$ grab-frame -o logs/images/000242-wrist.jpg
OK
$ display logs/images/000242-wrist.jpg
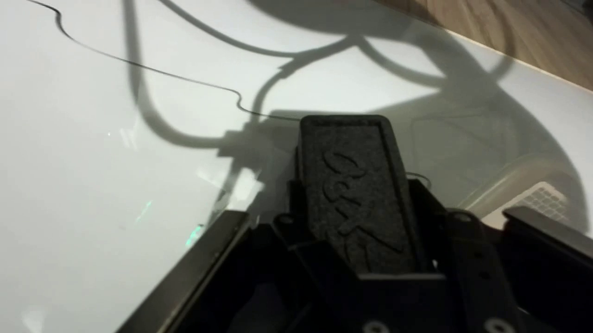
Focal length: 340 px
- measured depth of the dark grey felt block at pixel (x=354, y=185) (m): 0.15
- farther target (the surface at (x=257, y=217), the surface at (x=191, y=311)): surface at (x=257, y=217)
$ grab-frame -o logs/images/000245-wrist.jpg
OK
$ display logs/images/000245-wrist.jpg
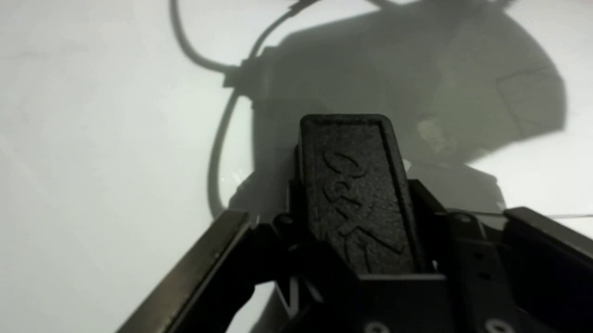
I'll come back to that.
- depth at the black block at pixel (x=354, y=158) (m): 0.16
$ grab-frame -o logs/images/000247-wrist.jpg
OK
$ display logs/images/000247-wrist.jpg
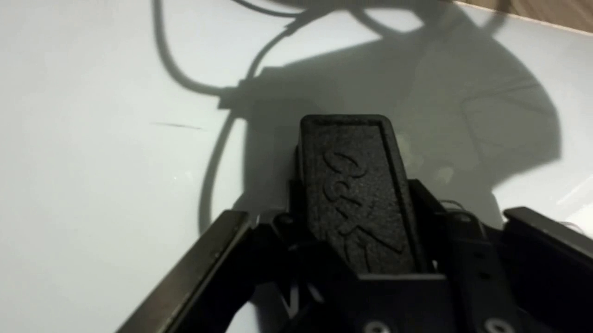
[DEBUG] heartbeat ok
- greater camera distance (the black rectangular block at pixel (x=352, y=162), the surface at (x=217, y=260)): black rectangular block at pixel (x=352, y=162)
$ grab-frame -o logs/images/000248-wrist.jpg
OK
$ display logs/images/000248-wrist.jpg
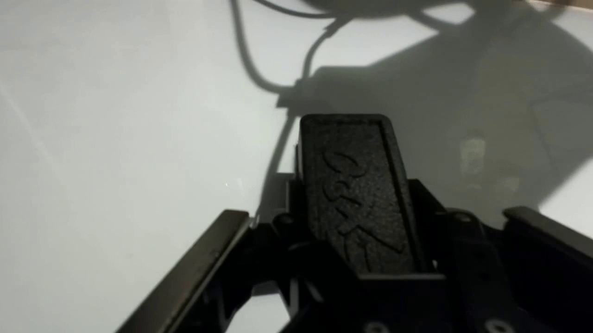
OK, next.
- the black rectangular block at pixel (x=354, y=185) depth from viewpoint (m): 0.15
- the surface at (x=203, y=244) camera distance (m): 0.11
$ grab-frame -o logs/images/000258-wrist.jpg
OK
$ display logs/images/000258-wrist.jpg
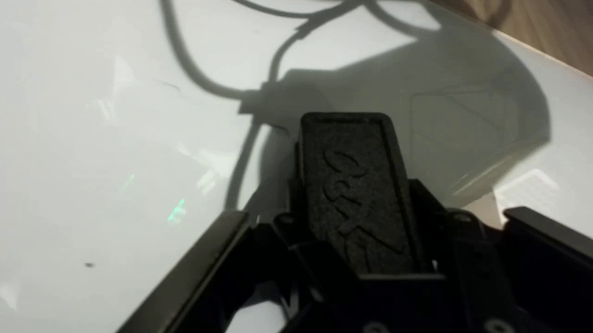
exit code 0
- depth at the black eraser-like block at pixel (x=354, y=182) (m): 0.15
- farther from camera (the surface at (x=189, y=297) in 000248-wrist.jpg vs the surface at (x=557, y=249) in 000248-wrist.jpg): surface at (x=557, y=249) in 000248-wrist.jpg
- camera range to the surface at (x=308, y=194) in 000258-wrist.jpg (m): 0.14
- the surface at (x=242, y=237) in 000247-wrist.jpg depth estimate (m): 0.11
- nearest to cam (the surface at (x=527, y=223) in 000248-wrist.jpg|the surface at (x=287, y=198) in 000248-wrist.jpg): surface at (x=527, y=223) in 000248-wrist.jpg
